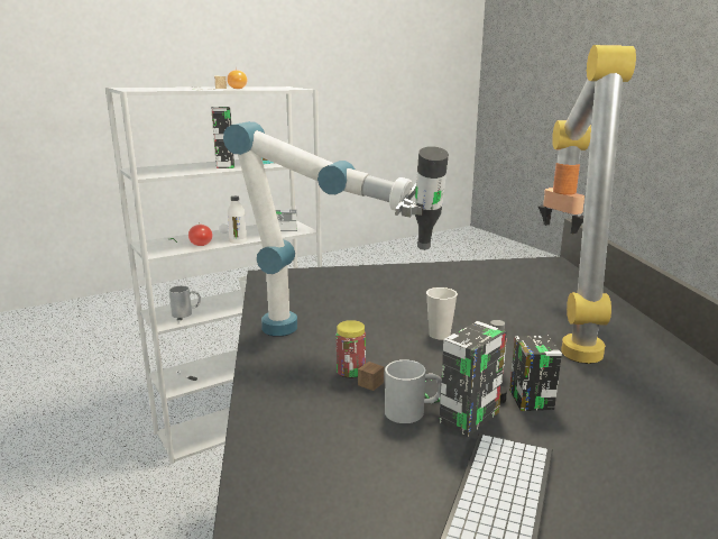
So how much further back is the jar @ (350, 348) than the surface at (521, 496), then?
Something like 13.2 inches.
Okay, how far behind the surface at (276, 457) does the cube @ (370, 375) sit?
Just about 7.3 inches.
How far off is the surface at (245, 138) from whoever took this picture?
That's 50.6 inches.
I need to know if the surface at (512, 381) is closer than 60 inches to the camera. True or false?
true
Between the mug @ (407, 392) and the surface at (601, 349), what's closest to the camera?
That would be the mug @ (407, 392).
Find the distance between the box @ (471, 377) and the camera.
Close to 39.2 inches.
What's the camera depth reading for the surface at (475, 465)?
Estimated at 36.9 inches.
